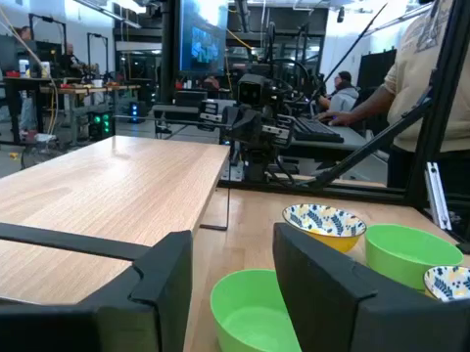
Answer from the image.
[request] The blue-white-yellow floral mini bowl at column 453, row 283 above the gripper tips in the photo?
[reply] no
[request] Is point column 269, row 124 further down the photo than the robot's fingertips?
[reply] no
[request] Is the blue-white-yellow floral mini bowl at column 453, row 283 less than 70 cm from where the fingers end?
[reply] yes
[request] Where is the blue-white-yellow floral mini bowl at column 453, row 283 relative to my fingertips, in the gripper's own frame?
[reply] right: 28.8 cm, down: 18.6 cm and forward: 21.1 cm
